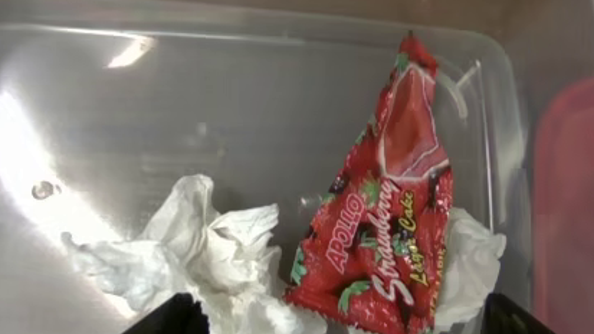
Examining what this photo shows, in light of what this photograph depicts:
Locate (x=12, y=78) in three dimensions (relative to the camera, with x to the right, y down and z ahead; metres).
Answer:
(-0.134, -0.042, 0.234)

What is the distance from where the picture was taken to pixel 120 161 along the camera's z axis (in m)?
0.225

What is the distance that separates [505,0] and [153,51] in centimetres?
16.8

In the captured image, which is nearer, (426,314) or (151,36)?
(426,314)

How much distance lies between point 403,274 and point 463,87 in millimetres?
109

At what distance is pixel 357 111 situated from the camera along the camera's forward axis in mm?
229

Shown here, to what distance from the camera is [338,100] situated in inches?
9.09

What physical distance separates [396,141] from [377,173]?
0.017 meters

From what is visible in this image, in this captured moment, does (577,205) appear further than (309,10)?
No

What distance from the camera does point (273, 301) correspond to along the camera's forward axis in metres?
0.166

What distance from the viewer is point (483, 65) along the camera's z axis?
0.229m

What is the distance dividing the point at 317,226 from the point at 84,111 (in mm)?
129

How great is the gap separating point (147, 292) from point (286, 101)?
0.354 ft

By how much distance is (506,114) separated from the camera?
0.223 metres

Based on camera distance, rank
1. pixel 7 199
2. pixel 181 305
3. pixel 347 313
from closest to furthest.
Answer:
pixel 181 305 < pixel 347 313 < pixel 7 199

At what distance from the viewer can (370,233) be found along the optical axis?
0.580ft

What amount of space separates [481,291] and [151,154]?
0.513 feet

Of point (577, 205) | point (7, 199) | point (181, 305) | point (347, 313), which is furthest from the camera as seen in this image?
point (7, 199)

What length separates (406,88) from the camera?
0.204 m

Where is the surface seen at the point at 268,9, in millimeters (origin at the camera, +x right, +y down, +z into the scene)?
(-14, -77, 229)

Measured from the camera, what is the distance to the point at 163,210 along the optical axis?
0.187 m

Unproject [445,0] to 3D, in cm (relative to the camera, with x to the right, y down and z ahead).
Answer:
(6.7, -7.5, 20.1)

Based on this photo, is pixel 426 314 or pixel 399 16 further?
pixel 399 16
